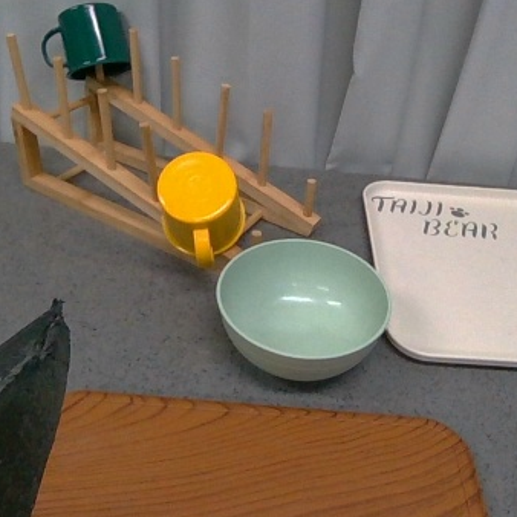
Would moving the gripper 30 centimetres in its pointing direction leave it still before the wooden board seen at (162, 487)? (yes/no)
No.
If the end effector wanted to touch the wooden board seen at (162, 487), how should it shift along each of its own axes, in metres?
left 0.072; down 0.270; forward 0.168
